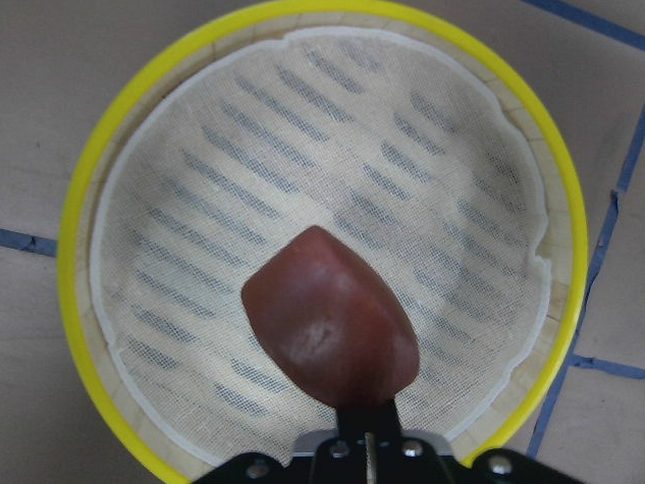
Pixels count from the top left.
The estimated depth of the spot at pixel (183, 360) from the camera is 22 cm.
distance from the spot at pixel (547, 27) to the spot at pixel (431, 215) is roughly 19 cm
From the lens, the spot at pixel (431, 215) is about 23 cm away.
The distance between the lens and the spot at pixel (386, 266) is 23 cm.
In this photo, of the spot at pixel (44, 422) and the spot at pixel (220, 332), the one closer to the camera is the spot at pixel (220, 332).
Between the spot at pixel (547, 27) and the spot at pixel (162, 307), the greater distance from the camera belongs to the spot at pixel (547, 27).
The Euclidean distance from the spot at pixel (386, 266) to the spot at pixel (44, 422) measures 24 cm.
